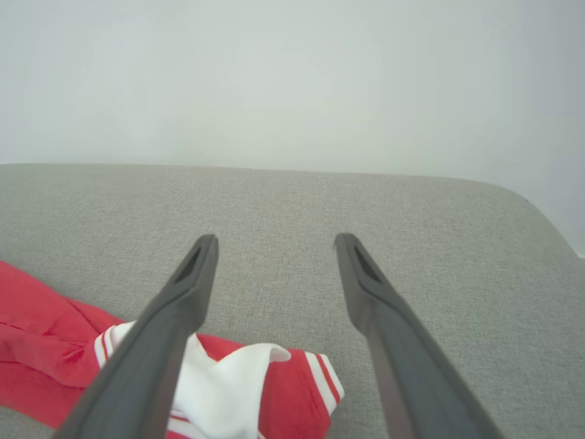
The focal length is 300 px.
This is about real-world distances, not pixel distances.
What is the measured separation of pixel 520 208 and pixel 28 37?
33.50 inches

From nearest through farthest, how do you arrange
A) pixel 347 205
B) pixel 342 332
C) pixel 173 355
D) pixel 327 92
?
1. pixel 173 355
2. pixel 342 332
3. pixel 347 205
4. pixel 327 92

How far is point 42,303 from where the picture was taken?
233mm

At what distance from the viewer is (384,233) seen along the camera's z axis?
346mm

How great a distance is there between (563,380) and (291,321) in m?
0.206

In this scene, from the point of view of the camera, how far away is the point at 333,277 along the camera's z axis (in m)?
0.293

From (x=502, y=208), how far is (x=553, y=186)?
0.917ft

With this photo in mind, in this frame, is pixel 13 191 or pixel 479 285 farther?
pixel 13 191

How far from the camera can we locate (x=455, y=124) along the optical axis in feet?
1.681

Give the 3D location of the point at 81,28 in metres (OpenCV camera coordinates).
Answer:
(-0.373, -0.340, 0.489)

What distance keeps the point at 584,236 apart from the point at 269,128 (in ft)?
2.178

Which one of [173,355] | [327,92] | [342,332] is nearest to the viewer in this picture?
[173,355]

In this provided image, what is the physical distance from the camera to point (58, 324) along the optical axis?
215 mm

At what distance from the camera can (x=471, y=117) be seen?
0.502 meters

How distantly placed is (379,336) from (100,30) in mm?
657

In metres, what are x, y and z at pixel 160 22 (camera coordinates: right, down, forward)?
(-0.218, -0.329, 0.475)

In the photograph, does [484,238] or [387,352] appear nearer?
[387,352]

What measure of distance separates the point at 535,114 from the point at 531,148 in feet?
0.202

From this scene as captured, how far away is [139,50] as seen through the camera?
0.506m

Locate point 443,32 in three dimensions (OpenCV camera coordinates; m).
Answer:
(0.214, -0.266, 0.436)

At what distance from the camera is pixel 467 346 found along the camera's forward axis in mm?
247

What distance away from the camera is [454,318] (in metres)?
0.265

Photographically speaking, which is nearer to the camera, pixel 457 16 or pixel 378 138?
pixel 457 16
